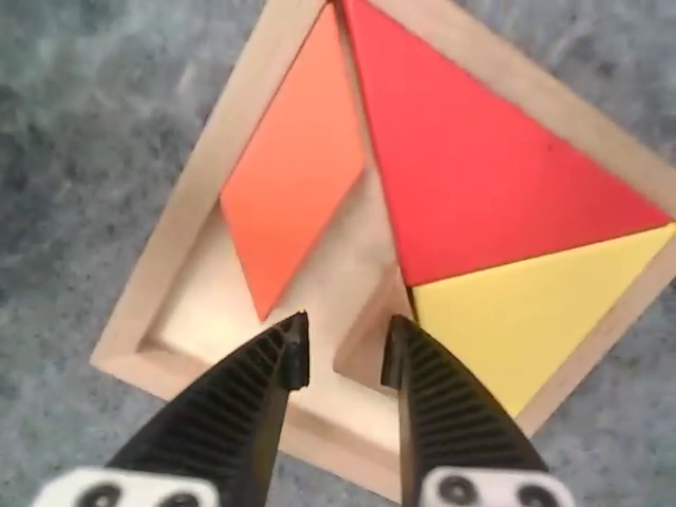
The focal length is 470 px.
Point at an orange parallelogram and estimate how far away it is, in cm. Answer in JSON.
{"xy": [288, 196], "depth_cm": 11.3}
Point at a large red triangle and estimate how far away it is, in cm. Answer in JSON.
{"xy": [475, 158], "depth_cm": 11.1}
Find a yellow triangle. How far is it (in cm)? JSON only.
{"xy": [518, 317], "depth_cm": 12.6}
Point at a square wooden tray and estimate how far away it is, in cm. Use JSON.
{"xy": [189, 244], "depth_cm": 11.9}
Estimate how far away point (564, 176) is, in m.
0.11
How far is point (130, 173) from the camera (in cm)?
11.9
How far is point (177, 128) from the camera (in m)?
0.12
